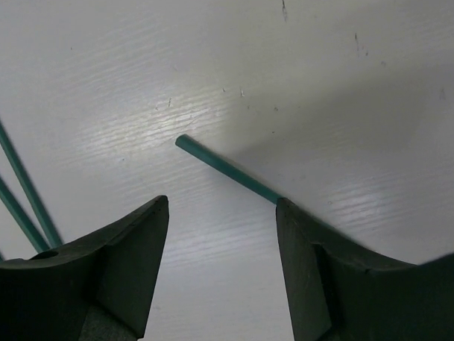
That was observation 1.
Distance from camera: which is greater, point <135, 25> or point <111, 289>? Point <135, 25>
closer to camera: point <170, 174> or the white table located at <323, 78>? The white table located at <323, 78>
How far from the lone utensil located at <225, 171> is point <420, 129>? Approximately 118 millimeters
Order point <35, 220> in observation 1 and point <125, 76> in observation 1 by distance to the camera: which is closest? Point <125, 76> in observation 1
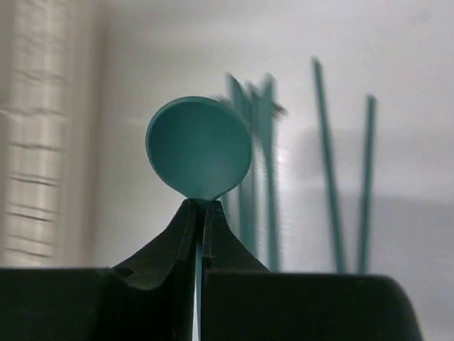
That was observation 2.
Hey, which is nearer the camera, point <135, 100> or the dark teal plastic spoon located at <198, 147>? The dark teal plastic spoon located at <198, 147>
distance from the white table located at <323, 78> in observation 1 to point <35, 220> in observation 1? Approximately 232 millimeters
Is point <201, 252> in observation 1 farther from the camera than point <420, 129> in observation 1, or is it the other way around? Point <201, 252> in observation 1
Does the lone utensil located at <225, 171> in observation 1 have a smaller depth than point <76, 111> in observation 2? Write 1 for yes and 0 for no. 1
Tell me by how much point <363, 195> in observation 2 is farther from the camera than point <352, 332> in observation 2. Approximately 209 millimeters
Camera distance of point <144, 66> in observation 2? Approximately 302 millimeters
